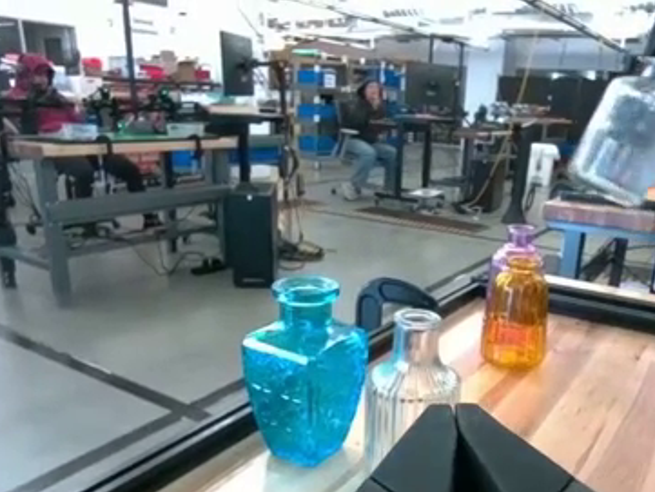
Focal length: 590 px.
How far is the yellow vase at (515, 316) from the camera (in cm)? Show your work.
Real size: about 11.5 cm
Opposite edges: (512, 369), (519, 257)
Size in pixels = sqrt((519 - 512)^2 + (369 - 257)^2) = 112 px
Distance = focal length * real size / size in pixels = 590 * 11.5 / 112 = 60.6 cm
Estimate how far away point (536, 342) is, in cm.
59.7
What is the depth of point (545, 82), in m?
5.542
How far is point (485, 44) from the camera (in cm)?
556.0
